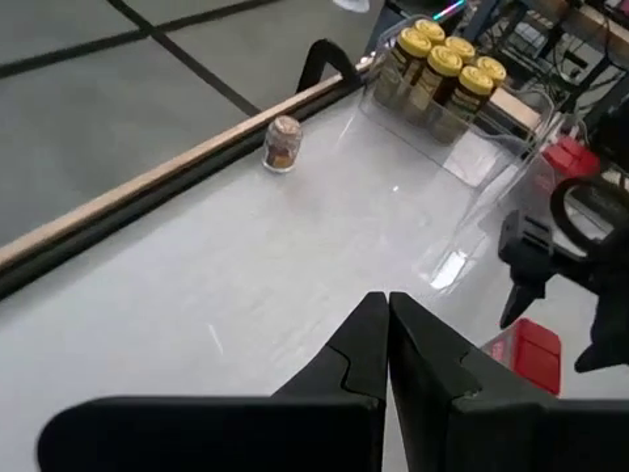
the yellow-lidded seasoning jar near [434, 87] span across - 0.051 meters
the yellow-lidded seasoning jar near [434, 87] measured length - 0.111 meters
